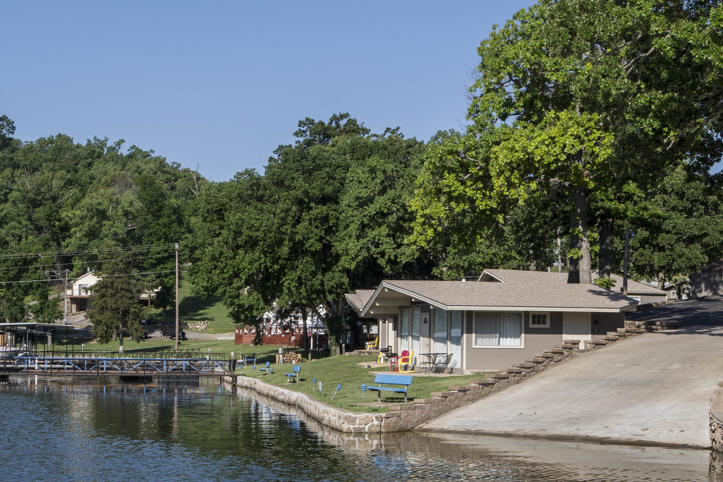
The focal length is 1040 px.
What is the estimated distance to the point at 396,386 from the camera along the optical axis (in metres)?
44.5

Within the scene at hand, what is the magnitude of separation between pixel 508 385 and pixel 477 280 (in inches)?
817

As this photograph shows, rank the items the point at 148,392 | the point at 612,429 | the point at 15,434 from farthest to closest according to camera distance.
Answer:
1. the point at 148,392
2. the point at 15,434
3. the point at 612,429

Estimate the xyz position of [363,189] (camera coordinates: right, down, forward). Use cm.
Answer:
(12, -377, 7784)

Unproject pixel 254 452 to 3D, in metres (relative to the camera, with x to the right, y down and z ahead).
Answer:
(-3.69, 7.31, 35.31)

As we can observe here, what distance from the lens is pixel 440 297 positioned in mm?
52062

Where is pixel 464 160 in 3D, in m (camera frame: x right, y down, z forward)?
(5.71, -4.42, 57.79)

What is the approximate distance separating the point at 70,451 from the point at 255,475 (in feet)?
32.9

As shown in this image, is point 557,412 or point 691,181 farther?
point 691,181

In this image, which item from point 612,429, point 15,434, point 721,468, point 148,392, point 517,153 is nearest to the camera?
point 721,468

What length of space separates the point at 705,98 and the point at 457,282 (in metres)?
16.9

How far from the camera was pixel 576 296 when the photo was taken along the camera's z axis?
5423cm

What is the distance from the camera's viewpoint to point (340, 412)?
41.3m

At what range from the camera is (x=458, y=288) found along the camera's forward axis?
54.7 m

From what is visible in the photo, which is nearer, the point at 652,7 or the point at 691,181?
the point at 652,7

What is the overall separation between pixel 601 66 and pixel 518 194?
32.1ft

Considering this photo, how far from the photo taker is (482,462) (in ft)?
101

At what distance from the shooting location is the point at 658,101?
43.5 m

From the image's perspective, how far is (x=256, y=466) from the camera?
31731mm

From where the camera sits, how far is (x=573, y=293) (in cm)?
5487

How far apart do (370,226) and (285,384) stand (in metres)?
19.3

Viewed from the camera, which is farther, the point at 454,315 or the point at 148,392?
the point at 148,392

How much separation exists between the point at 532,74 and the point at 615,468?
3152 centimetres
